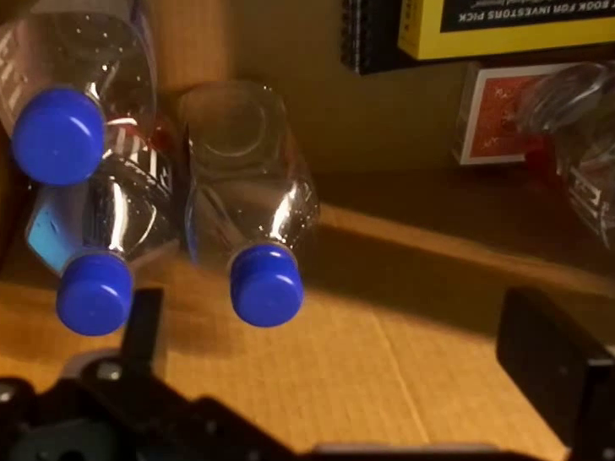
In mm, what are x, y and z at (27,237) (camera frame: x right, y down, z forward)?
(-130, 3, 273)

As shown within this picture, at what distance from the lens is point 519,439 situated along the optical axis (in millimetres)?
256

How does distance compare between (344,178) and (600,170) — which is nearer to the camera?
(600,170)

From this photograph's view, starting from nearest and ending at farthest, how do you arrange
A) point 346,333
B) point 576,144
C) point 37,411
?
point 37,411
point 346,333
point 576,144

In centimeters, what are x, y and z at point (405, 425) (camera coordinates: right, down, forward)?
(3.9, 8.0, 25.7)

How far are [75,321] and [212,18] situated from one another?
20.7cm

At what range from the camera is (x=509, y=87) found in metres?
0.406

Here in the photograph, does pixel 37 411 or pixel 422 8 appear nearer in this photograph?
pixel 37 411

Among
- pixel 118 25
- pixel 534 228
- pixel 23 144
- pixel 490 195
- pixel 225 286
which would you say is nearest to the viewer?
pixel 23 144

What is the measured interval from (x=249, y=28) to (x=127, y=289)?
195mm

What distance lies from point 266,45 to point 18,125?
21.2 centimetres

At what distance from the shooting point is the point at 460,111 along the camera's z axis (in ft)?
1.381

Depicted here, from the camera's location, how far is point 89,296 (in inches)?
9.13

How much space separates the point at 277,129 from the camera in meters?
0.341

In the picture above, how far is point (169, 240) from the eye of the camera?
29.3 centimetres

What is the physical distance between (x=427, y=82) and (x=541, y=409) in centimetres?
29.3

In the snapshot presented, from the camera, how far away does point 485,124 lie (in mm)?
418

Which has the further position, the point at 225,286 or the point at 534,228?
the point at 534,228

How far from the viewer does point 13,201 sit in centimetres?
35.7

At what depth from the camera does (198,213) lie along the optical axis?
0.965ft

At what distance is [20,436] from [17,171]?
312 mm

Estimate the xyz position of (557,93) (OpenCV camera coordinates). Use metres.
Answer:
(0.145, -0.081, 0.393)

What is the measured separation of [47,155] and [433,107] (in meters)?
0.282
